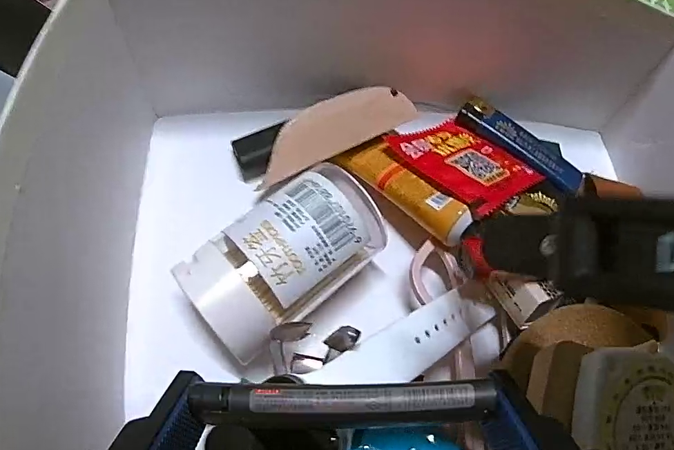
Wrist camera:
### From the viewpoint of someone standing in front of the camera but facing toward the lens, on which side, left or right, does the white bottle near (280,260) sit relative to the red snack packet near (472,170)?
right

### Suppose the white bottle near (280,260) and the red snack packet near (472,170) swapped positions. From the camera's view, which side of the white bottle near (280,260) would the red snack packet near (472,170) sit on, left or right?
left

